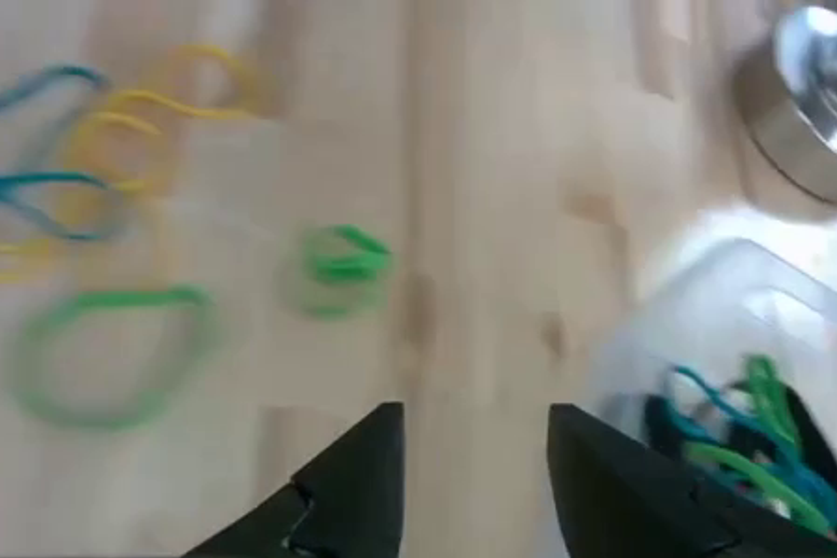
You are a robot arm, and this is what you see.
Are the gripper fingertips closer than 50 centimetres to the bin at (791, 404)?
Answer: Yes
